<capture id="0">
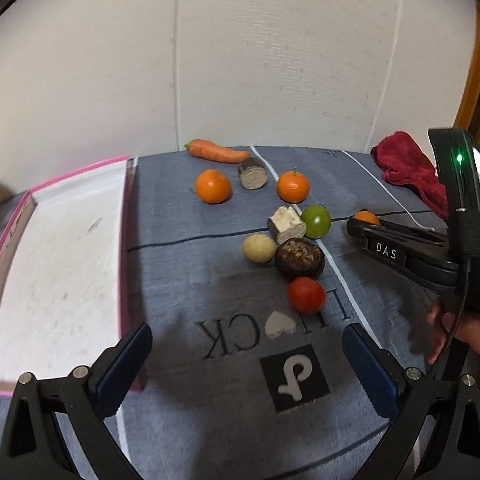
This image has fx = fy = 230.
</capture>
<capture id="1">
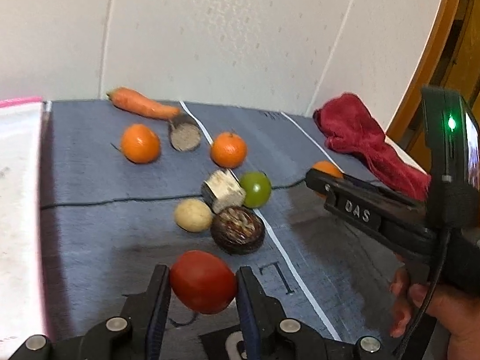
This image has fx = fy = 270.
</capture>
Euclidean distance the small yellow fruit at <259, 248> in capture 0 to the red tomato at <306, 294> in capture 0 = 5.6 centimeters
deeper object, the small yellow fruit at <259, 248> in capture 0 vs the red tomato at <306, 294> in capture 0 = the small yellow fruit
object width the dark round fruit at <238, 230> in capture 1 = 4.0 centimeters
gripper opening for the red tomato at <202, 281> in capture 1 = 3.1 centimeters
